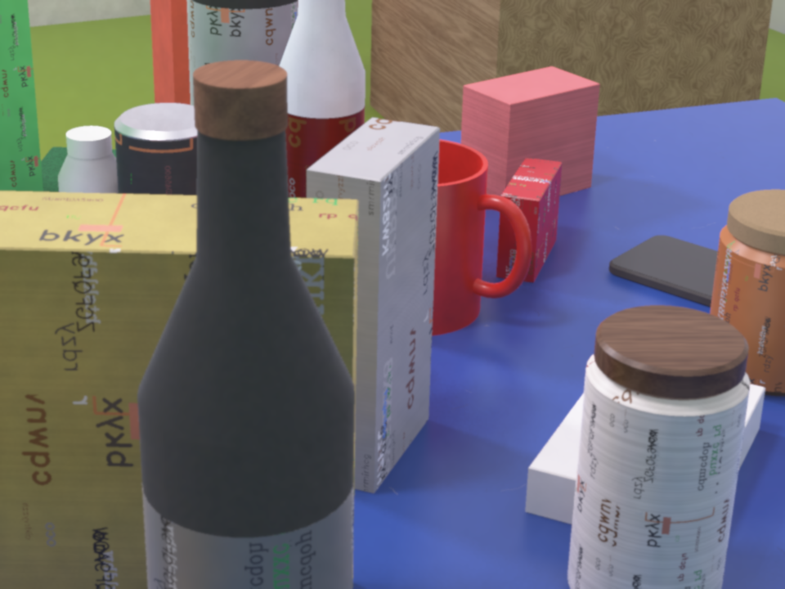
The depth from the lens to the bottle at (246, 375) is 495 mm.
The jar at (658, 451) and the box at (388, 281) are 178 mm apart.
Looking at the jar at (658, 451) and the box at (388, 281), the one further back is the box.
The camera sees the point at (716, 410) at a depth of 656 mm.
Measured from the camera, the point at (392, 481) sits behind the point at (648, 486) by 153 mm.
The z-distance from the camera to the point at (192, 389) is 498 mm.
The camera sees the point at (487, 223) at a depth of 1154 mm.
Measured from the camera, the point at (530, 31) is 2744 mm away.
